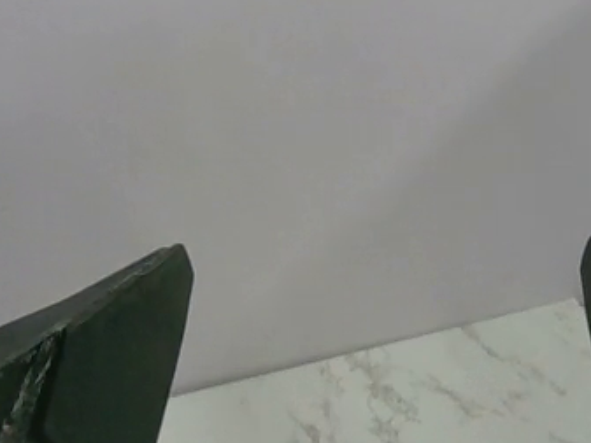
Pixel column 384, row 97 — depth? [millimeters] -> It's roughly 567 millimeters from the lens.
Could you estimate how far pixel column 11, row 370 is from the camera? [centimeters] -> Looks like 8.8 centimeters.
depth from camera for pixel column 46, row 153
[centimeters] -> The camera is 49.7 centimeters from pixel column 46, row 153.
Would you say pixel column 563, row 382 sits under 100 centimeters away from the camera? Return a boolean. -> True
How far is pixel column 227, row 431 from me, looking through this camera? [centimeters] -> Estimated at 72.5 centimeters.
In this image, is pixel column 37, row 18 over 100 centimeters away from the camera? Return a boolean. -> False
